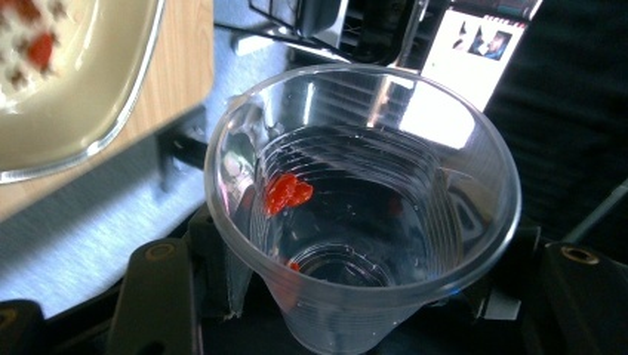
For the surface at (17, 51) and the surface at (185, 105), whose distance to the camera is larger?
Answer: surface at (185, 105)
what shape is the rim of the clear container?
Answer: It's round, looking like an oval from this angle.
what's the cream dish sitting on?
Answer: It's on a light wood-coloured surface.
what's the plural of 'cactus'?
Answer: Cacti or cactuses
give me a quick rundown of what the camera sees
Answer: A clear plastic cup fills the middle of the view, with small red pieces inside it and dark gripper parts around the lower edge. At the upper left is part of a cream-coloured dish holding some red bits, on a light wood surface. The background has a grey-blue area on the left, and on the right it's mostly dark with a bright screen-like patch near the top.
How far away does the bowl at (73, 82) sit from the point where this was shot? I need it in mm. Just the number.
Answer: 144
